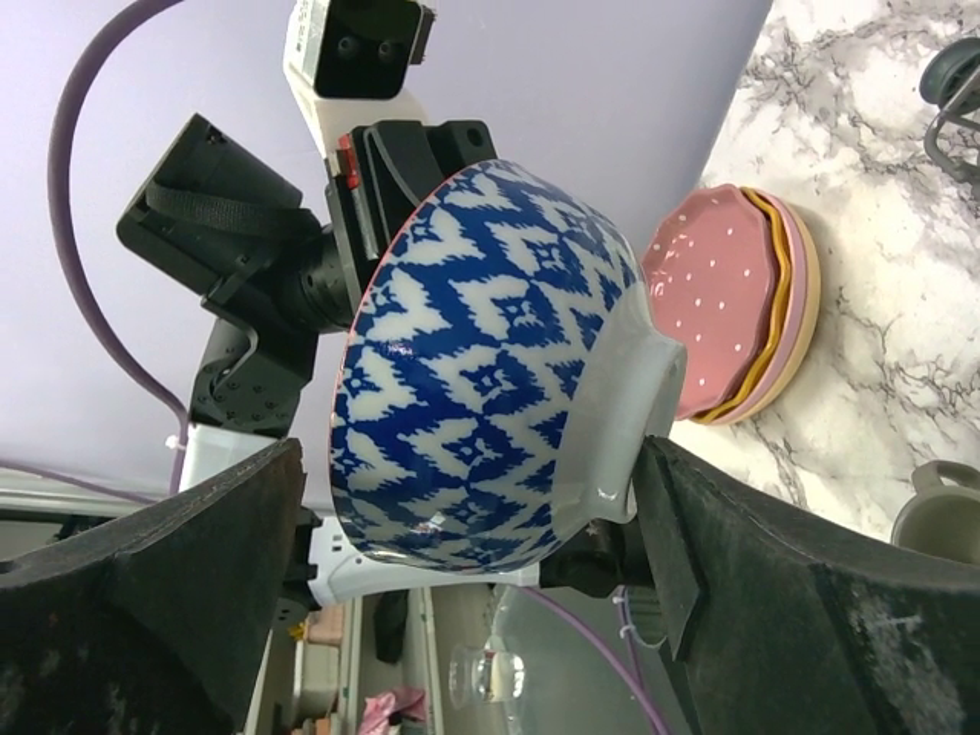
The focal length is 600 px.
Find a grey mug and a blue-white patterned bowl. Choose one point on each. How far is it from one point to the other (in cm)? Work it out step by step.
Grey mug: pixel (937, 524), depth ≈ 30.2 cm
Blue-white patterned bowl: pixel (509, 371), depth ≈ 11.9 cm
Difference across the image ≈ 23.6 cm
Depth difference = 30.2 - 11.9 = 18.3 cm
Distance = √(difference across the image² + depth difference²) = √(23.6² + 18.3²) = 29.9 cm
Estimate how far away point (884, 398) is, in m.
0.385
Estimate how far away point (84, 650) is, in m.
0.070
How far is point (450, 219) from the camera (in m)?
0.129
